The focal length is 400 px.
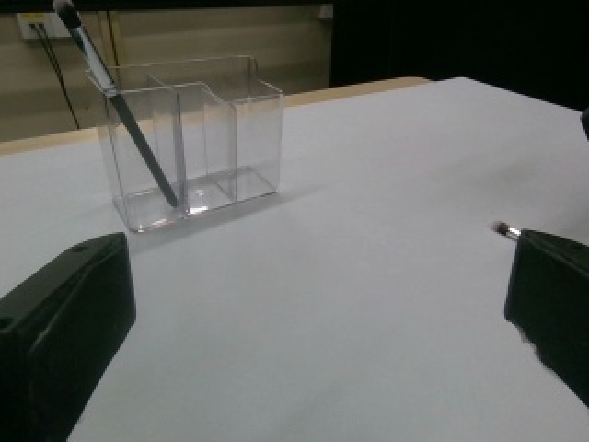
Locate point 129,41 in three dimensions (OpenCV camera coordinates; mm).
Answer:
(-580, -632, 1378)

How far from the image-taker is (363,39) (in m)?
1.48

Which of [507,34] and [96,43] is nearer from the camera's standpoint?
[507,34]

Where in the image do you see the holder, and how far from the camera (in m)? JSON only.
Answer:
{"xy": [194, 146], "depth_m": 0.273}

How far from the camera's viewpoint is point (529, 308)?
0.08 metres

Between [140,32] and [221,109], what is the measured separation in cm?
135.7

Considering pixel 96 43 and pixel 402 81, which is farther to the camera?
pixel 96 43

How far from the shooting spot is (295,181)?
1.192 ft

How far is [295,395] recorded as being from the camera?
0.620ft

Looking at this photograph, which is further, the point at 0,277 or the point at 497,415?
the point at 0,277

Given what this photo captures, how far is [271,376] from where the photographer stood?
0.20m

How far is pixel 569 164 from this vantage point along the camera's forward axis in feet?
1.40

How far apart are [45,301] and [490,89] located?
726mm

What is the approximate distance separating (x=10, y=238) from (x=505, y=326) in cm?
32.6

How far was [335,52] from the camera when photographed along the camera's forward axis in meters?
1.48

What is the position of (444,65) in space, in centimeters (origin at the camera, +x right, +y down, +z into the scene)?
(50.2, -52.2, 135.3)

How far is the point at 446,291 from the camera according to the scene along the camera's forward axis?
0.837ft

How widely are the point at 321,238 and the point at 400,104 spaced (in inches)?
13.80
